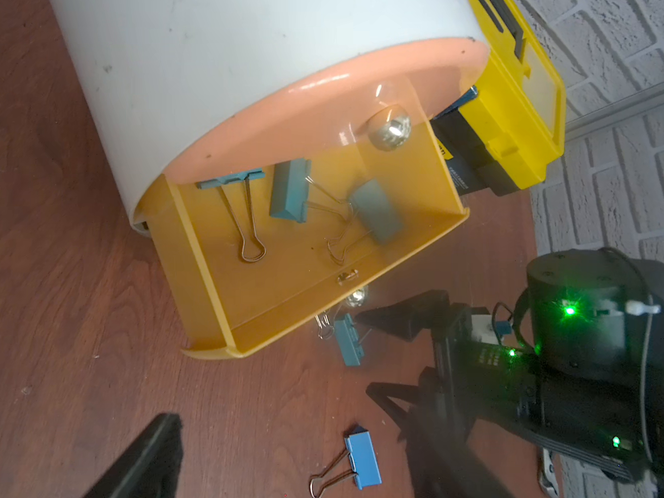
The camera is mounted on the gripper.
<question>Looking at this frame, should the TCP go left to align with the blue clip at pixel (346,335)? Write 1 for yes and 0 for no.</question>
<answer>0</answer>
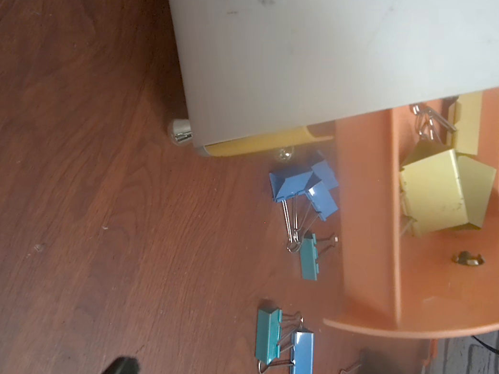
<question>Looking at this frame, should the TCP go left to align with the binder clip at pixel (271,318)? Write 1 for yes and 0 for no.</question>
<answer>0</answer>
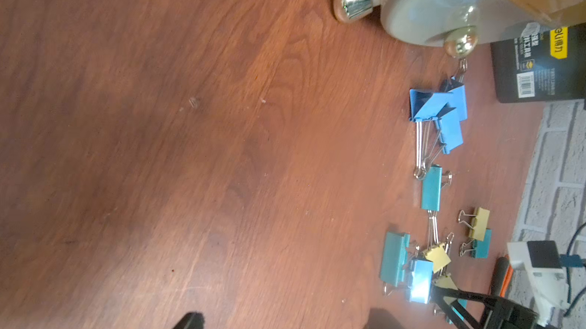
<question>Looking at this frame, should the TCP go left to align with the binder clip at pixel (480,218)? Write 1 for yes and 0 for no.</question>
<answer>0</answer>
